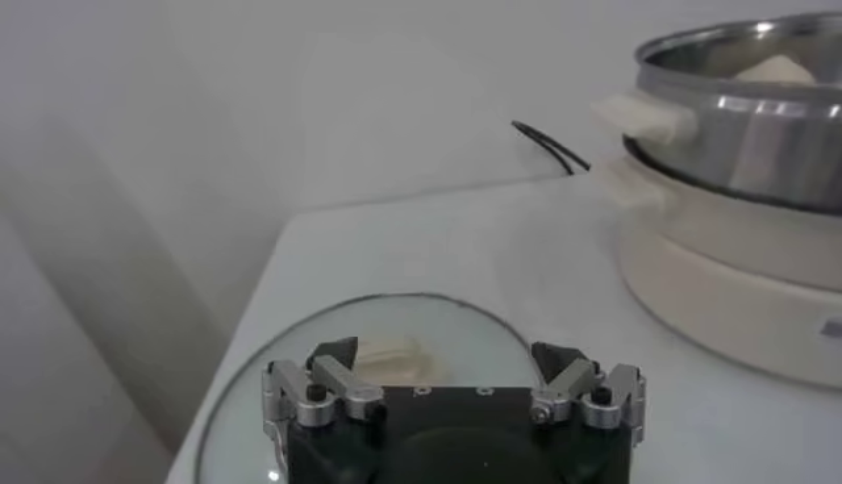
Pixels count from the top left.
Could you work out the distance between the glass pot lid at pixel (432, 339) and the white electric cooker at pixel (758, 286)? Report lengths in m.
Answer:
0.261 metres or so.
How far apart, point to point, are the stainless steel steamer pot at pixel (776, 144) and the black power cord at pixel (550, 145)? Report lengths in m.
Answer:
~0.402 metres
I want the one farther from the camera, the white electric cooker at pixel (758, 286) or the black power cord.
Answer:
the black power cord
